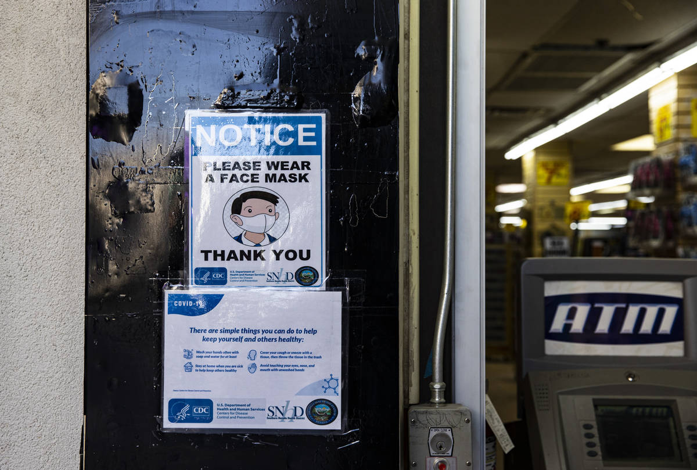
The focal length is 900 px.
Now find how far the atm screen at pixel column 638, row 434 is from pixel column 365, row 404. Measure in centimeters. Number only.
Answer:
65
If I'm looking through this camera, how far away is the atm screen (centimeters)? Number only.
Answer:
193
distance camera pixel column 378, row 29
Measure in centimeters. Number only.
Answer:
169
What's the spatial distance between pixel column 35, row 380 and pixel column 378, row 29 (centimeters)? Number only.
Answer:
95
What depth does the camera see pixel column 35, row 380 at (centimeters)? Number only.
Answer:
176
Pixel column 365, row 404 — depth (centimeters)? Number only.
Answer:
168
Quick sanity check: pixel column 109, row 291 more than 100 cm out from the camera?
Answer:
yes
